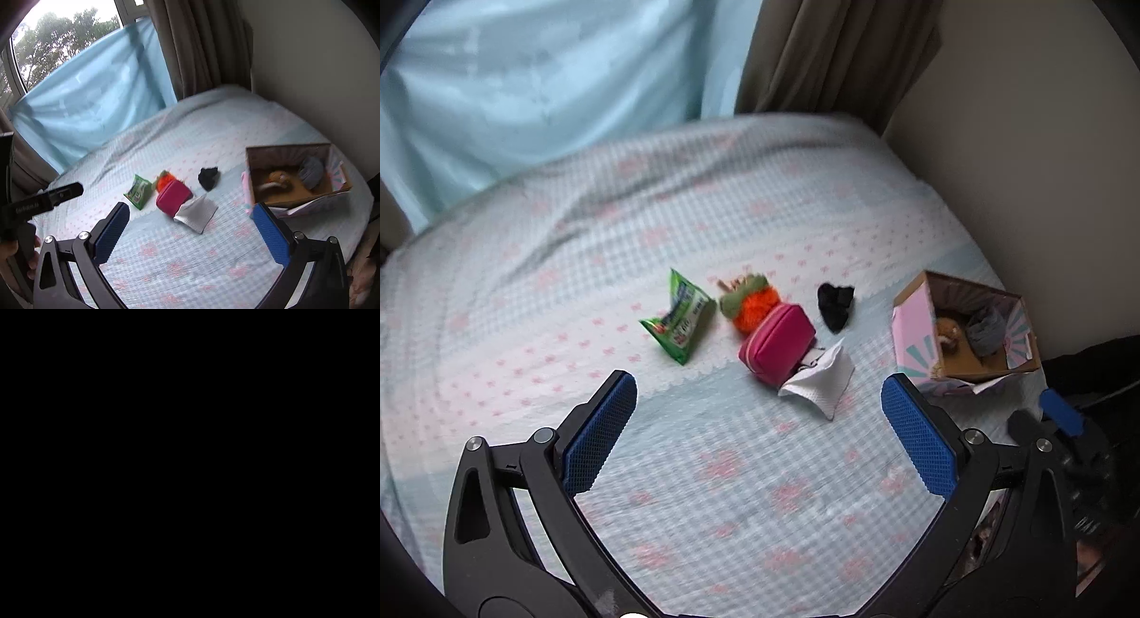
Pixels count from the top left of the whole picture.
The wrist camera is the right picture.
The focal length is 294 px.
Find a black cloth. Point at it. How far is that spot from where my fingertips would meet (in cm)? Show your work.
Where the fingertips would meet: pixel (760, 369), depth ≈ 13.1 cm
Black cloth: pixel (835, 305), depth ≈ 43.9 cm
Ahead = object depth − fingertip depth = 43.9 − 13.1 = 30.8 cm
Right of the fingertips ≈ 11.4 cm
Down from the fingertips ≈ -1.6 cm
Total distance = √(ahead² + right² + down²) = √(30.8² + 11.4² + (-1.6)²) = 32.9 cm
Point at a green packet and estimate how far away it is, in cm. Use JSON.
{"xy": [678, 321], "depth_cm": 35.5}
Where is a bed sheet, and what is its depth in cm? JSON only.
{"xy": [713, 476], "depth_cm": 30.7}
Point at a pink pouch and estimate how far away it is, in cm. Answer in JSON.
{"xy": [779, 343], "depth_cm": 36.0}
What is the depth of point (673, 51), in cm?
58.3
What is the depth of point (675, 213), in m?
0.491
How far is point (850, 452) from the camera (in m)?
0.353
